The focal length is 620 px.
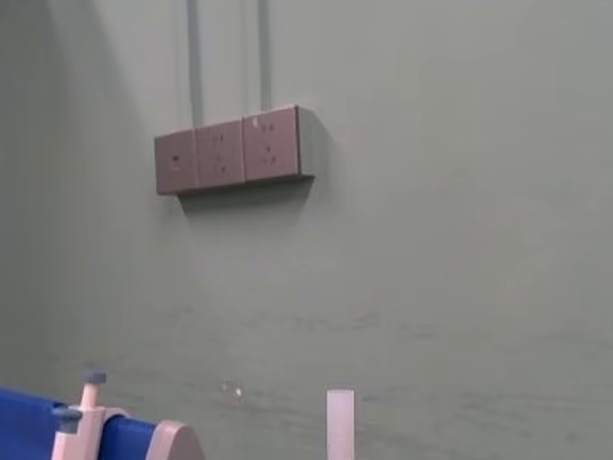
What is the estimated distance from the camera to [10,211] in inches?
47.57

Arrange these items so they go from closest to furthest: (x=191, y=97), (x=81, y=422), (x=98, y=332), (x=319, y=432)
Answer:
(x=81, y=422), (x=319, y=432), (x=191, y=97), (x=98, y=332)

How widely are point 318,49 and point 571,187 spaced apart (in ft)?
1.176

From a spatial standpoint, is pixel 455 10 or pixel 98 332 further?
pixel 98 332

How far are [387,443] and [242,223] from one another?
35.1 cm

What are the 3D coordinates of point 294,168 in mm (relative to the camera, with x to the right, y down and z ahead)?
(-15, -75, 776)

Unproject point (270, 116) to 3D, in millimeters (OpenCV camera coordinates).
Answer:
(-45, -144, 802)

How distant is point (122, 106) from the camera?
3.347 feet

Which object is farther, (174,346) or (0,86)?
(0,86)

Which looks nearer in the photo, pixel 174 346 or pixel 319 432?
pixel 319 432

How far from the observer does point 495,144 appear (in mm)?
671

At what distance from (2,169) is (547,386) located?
1.077 m

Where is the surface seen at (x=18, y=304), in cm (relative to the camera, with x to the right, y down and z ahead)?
(-55.8, 14.4, 118.8)

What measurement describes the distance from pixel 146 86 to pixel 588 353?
73.9cm

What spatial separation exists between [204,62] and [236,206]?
22.0 centimetres

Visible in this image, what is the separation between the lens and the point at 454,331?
2.257ft

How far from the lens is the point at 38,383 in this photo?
1.143 m

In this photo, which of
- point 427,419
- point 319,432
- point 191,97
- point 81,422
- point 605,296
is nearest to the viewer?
point 81,422

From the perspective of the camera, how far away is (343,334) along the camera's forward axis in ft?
2.522

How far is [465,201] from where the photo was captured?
68.7cm

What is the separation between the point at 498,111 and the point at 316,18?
27.5 centimetres

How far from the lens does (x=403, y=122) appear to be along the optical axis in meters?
0.733

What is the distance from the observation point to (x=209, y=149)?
2.816ft
